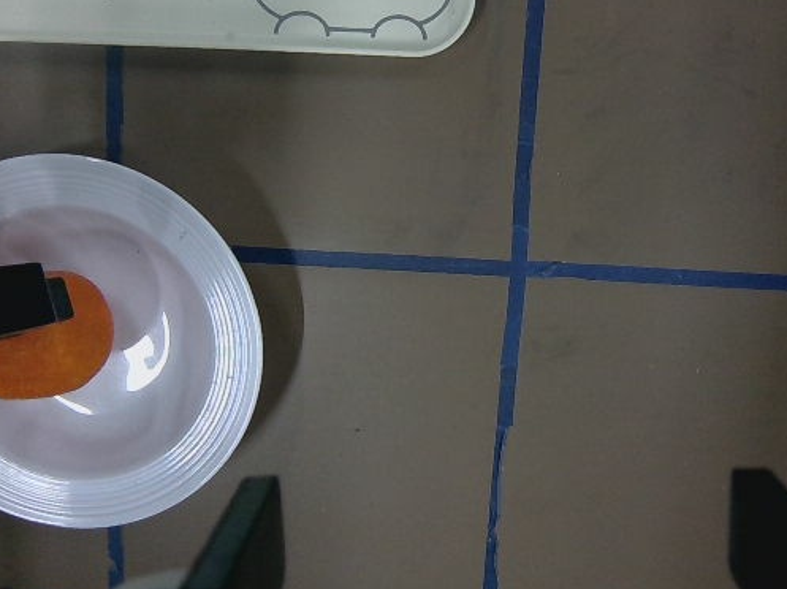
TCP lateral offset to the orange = 22.3 centimetres to the left
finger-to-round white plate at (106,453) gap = 37.6 centimetres
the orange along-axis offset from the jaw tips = 22.5 centimetres
